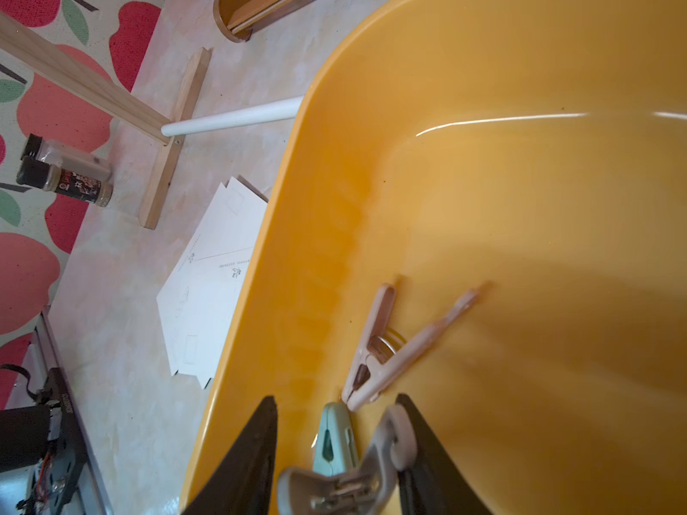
- the yellow tray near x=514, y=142 forward separation from the gripper tips along the gripper's axis (cm): 8
- horizontal and vertical TCP correction for the yellow tray (cm; count left and down as positive): (-8, -7)
- the teal clothespin relative offset (hand frame) (cm; count left and down and forward as positive): (+0, +5, +2)
